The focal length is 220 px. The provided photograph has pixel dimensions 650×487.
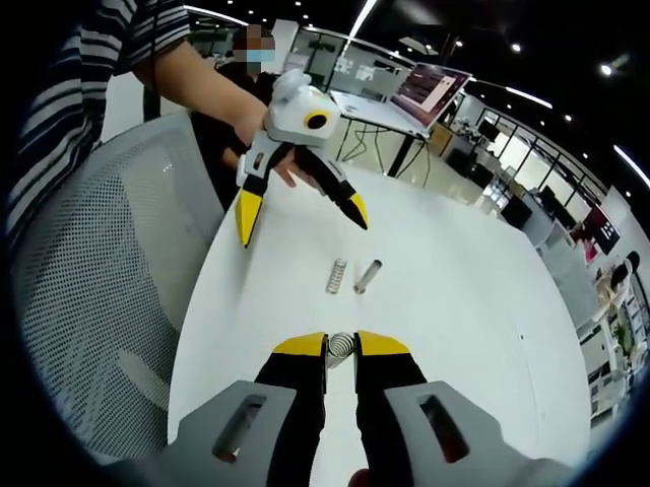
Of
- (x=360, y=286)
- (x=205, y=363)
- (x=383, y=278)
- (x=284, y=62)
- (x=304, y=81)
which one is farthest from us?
(x=284, y=62)

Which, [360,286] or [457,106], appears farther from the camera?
[457,106]

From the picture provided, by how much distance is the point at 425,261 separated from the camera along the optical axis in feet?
1.206

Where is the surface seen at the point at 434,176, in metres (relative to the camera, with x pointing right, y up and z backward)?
(1.666, 1.092, -3.197)

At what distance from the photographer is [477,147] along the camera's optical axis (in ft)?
11.830

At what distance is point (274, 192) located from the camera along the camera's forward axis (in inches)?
14.93

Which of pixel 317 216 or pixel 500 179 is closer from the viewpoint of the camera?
pixel 317 216

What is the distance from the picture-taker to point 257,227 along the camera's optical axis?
305 mm

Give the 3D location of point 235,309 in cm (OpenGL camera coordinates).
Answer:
(-10.8, -7.5, -21.0)

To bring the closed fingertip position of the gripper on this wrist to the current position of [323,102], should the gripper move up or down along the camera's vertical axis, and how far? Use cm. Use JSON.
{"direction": "up", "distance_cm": 20.7}

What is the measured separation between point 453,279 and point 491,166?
5.067 m

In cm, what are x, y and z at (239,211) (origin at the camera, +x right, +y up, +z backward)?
(-8.6, 2.7, -18.0)

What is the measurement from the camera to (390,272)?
12.71 inches

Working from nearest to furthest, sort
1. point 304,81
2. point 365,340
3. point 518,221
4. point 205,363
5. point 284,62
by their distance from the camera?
point 365,340 < point 205,363 < point 304,81 < point 518,221 < point 284,62

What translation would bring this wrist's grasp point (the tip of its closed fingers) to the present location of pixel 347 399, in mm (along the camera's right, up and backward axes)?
(10, -98, -50)

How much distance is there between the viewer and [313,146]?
0.251 meters

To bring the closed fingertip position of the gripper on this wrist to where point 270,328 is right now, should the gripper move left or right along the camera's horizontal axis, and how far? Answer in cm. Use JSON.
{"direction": "left", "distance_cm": 7.2}

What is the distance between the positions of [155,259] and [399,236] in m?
0.390

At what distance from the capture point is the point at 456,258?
0.410 meters

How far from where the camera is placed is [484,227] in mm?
597

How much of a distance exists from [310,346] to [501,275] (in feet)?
1.829

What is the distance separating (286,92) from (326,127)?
0.060 m

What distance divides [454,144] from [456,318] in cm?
466.7

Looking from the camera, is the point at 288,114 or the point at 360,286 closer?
the point at 288,114

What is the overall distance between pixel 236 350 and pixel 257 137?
0.740 ft

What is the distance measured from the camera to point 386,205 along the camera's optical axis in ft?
1.523

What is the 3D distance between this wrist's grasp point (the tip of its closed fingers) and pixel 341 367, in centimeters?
10.4
